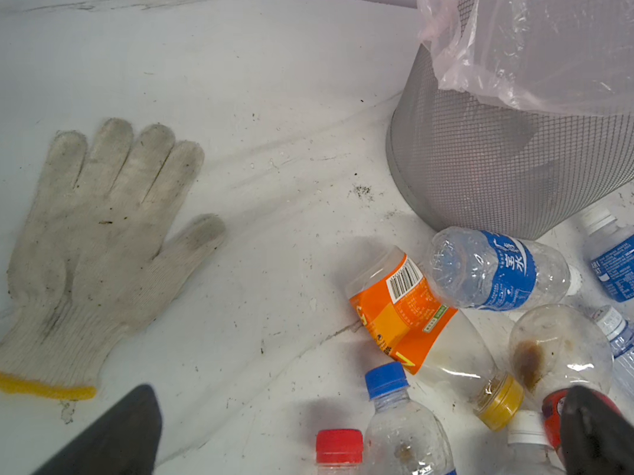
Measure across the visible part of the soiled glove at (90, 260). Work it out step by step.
Actual size ≈ 12.5 cm
Edge pixels: (20, 235), (178, 293)
Size in the image = sqrt((178 - 20)^2 + (293 - 235)^2) = 168 px
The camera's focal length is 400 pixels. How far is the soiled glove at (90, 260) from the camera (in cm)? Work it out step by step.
Distance from the camera = focal length * actual size / size in the image = 400 * 12.5 / 168 = 29.8 cm
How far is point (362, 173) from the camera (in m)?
0.426
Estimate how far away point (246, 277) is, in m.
0.339
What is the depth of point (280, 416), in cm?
29.5
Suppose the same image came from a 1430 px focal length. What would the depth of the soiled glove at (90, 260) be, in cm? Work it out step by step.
Distance from the camera = focal length * actual size / size in the image = 1430 * 12.5 / 168 = 106.4 cm
